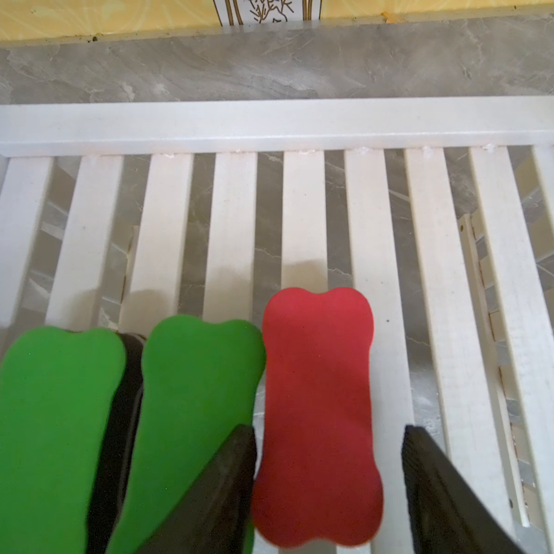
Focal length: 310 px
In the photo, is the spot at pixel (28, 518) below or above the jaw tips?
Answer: Below
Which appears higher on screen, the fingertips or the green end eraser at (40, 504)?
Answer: The fingertips
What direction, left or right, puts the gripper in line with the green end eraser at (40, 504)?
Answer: Left
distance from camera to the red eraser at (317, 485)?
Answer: 3.4in
